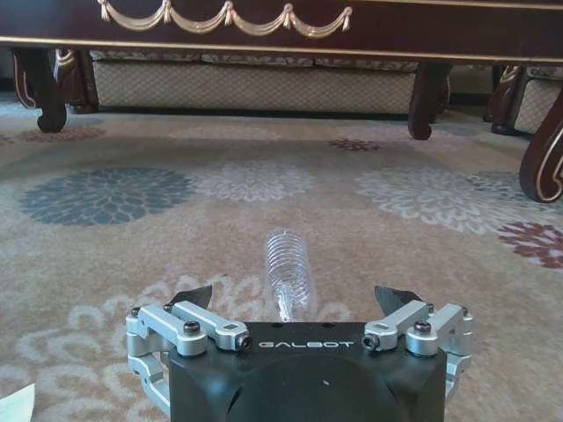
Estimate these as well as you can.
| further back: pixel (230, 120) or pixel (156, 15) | Pixel (230, 120). |
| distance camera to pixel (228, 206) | 0.74 meters. |
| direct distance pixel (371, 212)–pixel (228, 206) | 0.31 meters. |
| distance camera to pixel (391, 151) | 1.23 meters. |
